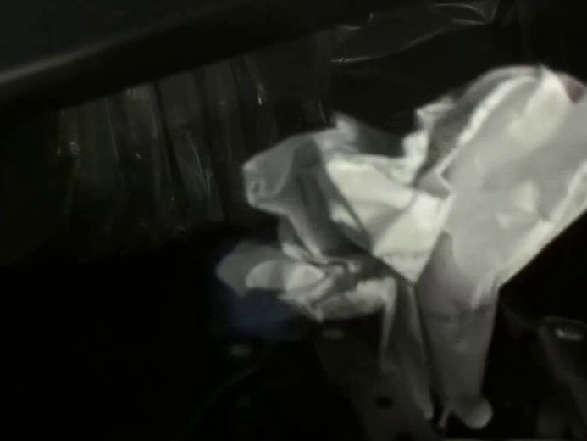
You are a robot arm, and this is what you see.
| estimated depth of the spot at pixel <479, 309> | 13.3 centimetres |
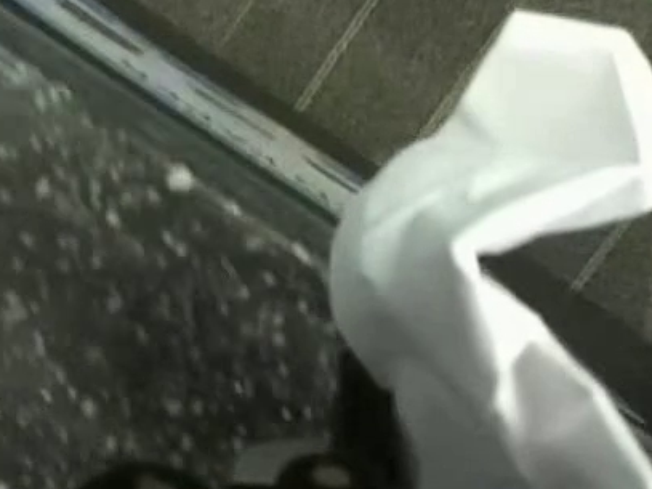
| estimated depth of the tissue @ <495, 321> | 13.6 centimetres |
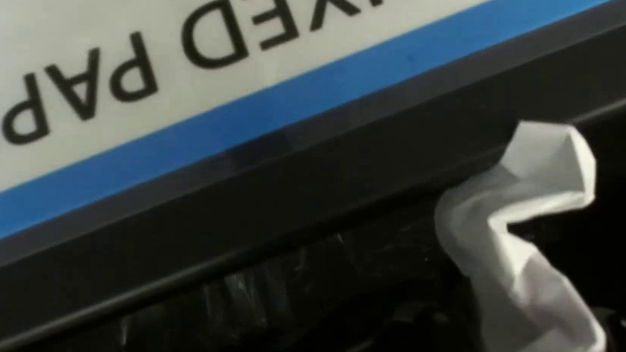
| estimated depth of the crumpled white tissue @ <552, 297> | 11.8 centimetres |
